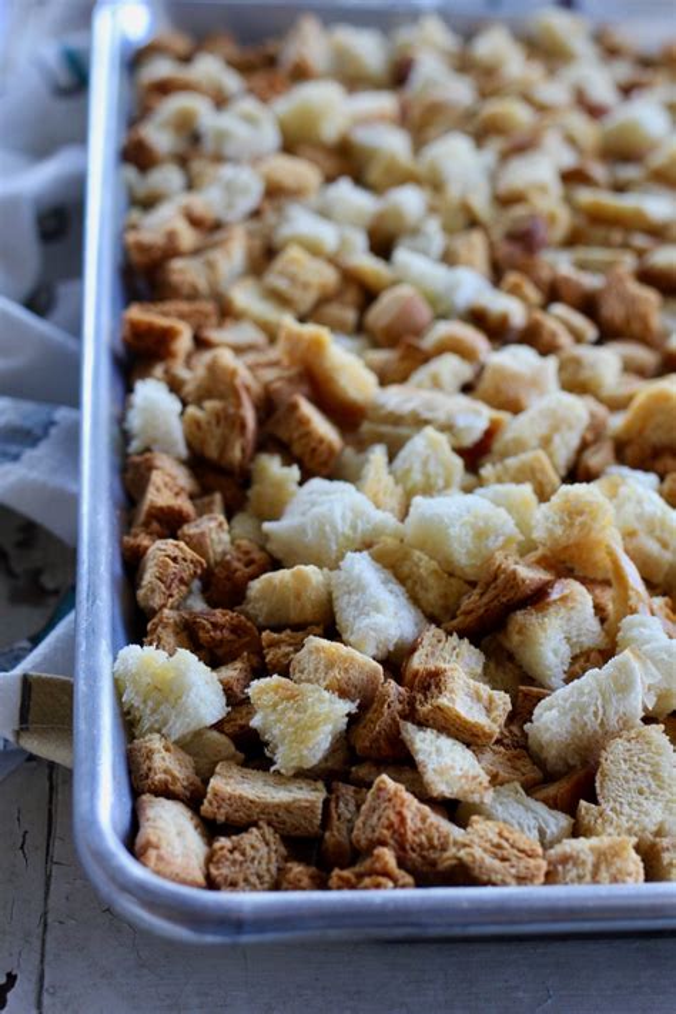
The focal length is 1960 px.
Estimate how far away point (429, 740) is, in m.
0.47
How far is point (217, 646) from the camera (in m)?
0.50
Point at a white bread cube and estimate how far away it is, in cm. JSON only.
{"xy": [327, 525], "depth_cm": 51.4}
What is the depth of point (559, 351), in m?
0.61
